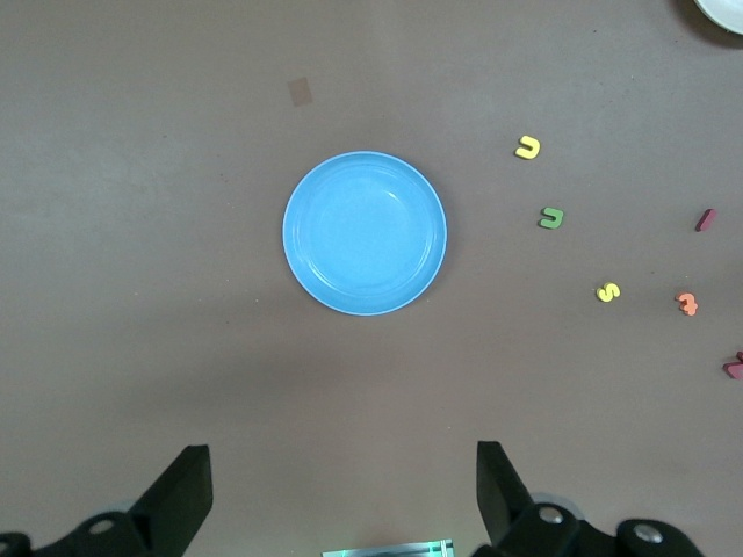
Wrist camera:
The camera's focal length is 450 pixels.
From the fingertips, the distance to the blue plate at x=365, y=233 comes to forty-one centimetres.
